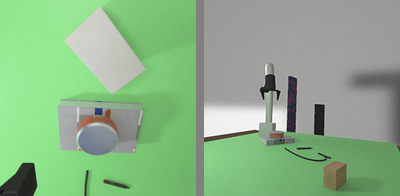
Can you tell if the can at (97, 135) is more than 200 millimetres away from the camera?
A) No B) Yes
B
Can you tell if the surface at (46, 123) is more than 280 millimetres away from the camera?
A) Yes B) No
A
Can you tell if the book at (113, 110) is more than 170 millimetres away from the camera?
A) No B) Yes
B
